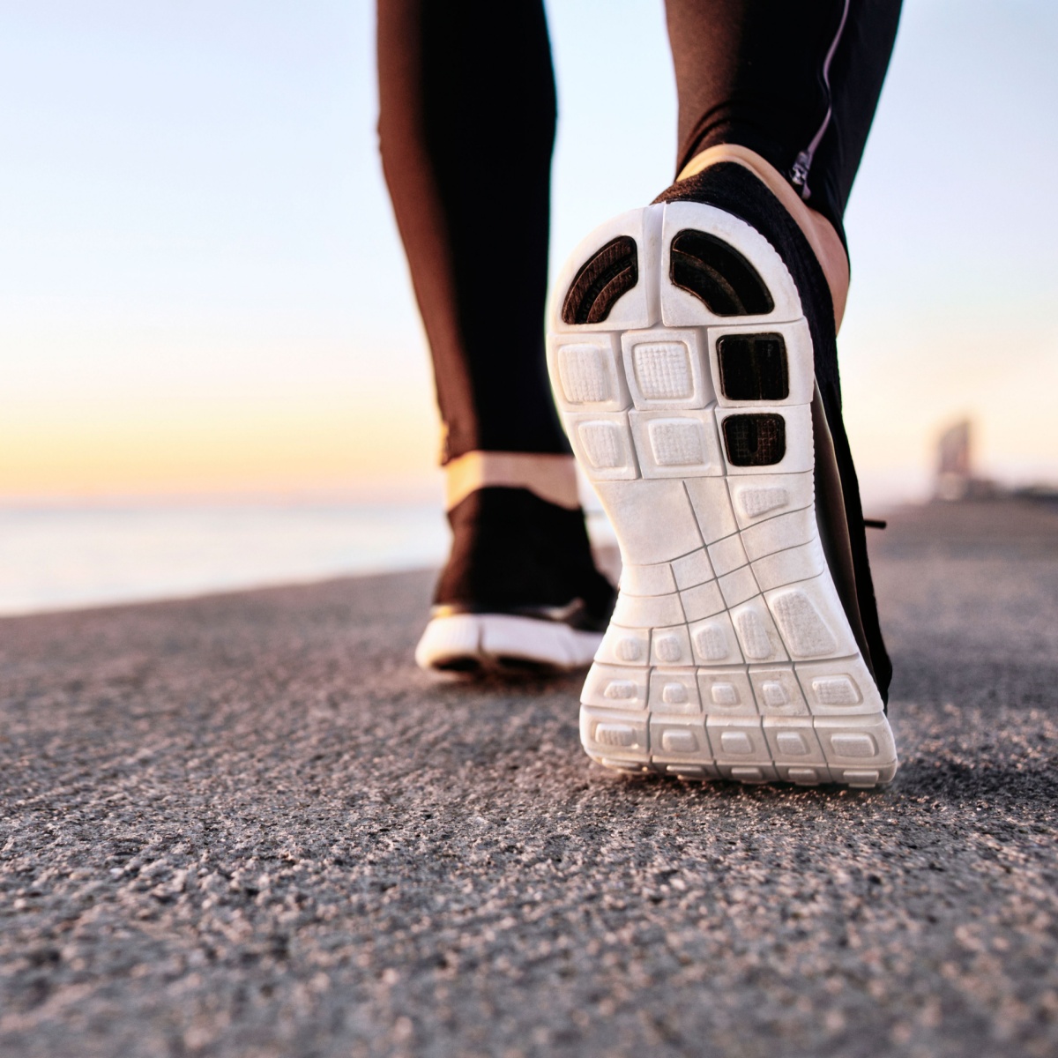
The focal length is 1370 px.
depth to the rear running shoe at (721, 494)	48.0 cm.
distance camera to the spot at (732, 674)	48.0 cm.
the spot at (714, 228) camera range	46.2 cm.
the spot at (616, 741) z-depth	49.3 cm.
the rear running shoe at (721, 494) to the spot at (792, 93) dist	16.2 cm.
